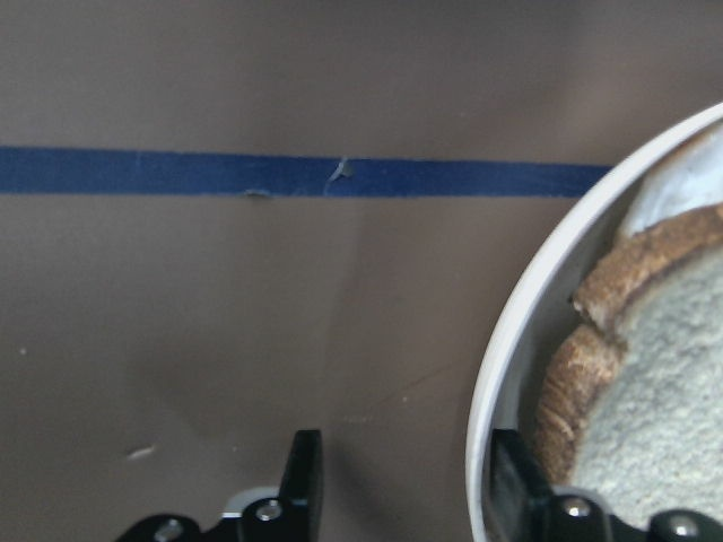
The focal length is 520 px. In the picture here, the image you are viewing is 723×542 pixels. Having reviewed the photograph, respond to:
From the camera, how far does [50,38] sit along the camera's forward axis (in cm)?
10.4

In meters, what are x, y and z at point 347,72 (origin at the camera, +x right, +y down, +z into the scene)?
(-0.004, -0.048, 0.125)

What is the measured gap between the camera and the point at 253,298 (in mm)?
134

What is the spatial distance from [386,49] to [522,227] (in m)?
0.064

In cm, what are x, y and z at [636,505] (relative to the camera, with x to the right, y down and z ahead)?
(8.2, 7.0, 15.8)

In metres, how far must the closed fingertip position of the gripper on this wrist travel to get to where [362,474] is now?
0.014

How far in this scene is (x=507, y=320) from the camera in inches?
5.45

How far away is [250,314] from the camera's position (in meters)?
0.135

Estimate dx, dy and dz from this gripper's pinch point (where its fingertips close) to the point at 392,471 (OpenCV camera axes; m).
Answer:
(-0.004, 0.006, 0.006)

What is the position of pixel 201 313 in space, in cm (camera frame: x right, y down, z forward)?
(-4.1, 1.0, 13.1)

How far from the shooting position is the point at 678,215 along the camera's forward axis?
0.128 metres

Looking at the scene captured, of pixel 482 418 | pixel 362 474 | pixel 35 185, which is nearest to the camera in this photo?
pixel 35 185

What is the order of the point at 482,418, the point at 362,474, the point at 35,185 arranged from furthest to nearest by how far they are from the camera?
the point at 362,474 → the point at 482,418 → the point at 35,185

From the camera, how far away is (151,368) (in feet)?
0.431

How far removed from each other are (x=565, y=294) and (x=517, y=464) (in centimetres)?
4.6

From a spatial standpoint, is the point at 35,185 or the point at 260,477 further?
the point at 260,477

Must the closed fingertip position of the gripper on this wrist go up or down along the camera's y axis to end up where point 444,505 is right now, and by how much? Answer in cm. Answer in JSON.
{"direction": "down", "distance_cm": 2.2}

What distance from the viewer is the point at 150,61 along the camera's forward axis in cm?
11.1

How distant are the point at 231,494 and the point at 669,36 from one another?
0.182 meters

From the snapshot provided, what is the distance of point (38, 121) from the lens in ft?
0.354

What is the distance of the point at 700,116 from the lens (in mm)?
136

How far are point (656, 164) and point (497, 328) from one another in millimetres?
63

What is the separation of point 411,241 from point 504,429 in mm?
62

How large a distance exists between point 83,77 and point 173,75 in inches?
0.70

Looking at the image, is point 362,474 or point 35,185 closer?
point 35,185

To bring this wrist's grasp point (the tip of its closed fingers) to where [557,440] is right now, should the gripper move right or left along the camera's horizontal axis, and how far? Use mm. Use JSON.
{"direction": "right", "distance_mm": 40}

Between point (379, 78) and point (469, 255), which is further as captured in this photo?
point (469, 255)
